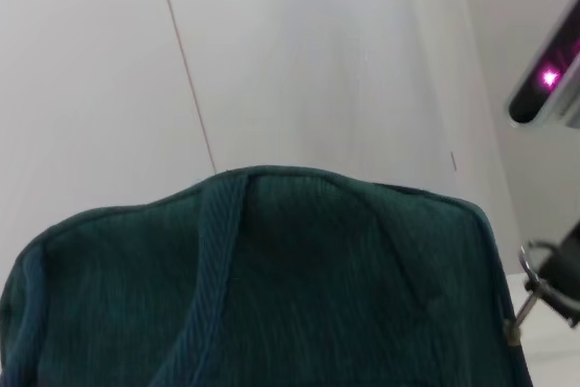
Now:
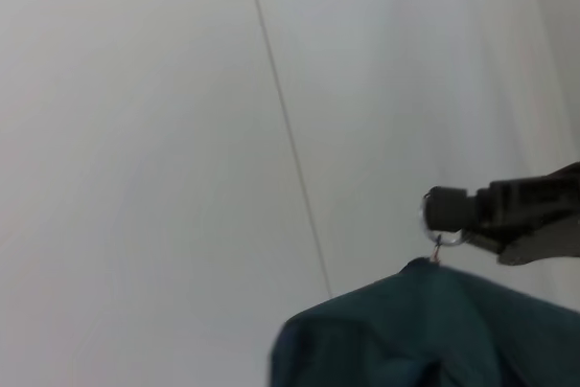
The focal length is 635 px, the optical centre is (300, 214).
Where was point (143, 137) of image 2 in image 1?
[1, 30]
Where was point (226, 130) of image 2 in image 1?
[103, 26]
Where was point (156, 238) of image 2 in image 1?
[22, 146]
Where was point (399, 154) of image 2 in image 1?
[303, 63]
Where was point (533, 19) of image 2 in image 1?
out of view
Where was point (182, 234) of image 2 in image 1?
[54, 142]
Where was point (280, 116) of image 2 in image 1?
[168, 15]
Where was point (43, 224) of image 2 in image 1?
out of view
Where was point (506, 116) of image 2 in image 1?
[414, 29]
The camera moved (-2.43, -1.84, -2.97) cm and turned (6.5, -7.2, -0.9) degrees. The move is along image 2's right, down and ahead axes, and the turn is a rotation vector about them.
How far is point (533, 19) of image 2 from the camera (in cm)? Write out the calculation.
Same point in image 1: out of view, so can't triangulate
Depth by eye ≈ 148.5 cm
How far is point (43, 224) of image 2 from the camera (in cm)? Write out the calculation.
Same point in image 1: out of view, so can't triangulate
Depth by eye ≈ 47.0 cm
